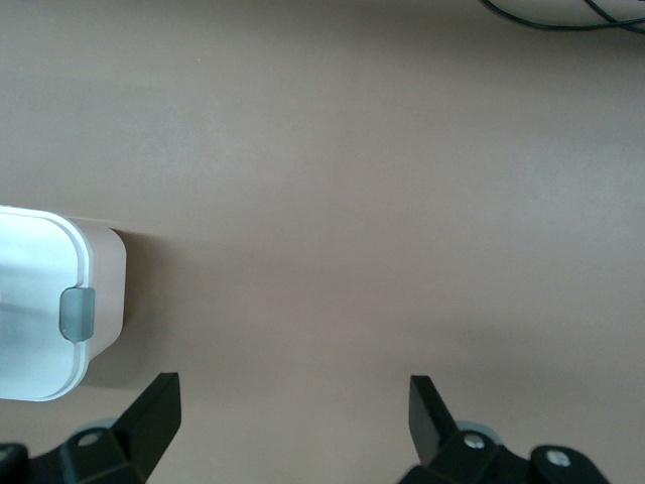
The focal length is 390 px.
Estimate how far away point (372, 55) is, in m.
0.580
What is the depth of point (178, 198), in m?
0.604
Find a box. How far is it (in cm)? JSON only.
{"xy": [61, 266], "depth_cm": 46.1}
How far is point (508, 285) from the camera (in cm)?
59.9
